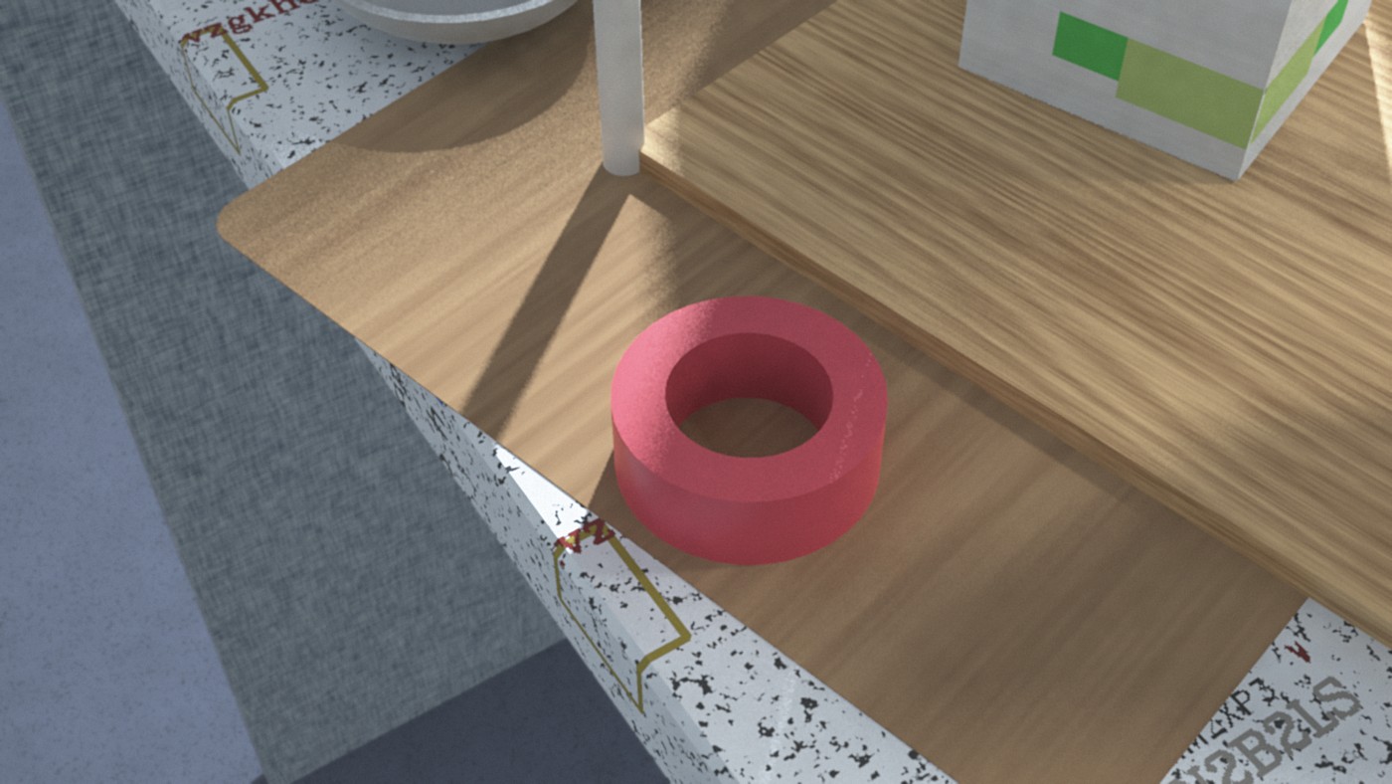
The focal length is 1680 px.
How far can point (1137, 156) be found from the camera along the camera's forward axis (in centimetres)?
38.4

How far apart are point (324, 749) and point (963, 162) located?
3.430 feet

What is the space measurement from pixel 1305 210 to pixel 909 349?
97mm

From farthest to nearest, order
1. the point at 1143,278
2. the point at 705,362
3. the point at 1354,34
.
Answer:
the point at 1354,34, the point at 1143,278, the point at 705,362

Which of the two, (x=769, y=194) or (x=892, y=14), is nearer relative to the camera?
(x=769, y=194)

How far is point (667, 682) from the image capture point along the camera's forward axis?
29.9 cm

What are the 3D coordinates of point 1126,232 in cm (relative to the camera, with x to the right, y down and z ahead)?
(9.4, -3.5, 36.7)

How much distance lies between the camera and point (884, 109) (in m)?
0.396

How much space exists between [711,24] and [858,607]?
182mm

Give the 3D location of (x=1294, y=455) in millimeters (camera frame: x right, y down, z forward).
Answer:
(115, 12, 324)

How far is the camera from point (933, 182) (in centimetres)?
37.8

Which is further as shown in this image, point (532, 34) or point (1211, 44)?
point (532, 34)

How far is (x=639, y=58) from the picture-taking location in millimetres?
369

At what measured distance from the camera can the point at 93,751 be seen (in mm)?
1333

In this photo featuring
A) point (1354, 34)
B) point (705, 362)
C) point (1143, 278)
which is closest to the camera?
point (705, 362)

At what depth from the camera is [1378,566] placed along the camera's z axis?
306mm

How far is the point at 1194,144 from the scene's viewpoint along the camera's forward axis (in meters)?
0.378

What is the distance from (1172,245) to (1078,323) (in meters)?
0.034

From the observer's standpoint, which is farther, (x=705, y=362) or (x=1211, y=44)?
(x=1211, y=44)

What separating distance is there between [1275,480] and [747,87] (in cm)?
15.6

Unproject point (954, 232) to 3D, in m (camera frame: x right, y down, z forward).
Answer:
(0.056, -0.035, 0.367)

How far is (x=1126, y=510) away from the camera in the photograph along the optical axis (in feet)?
1.061

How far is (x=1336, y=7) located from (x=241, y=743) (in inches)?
44.98
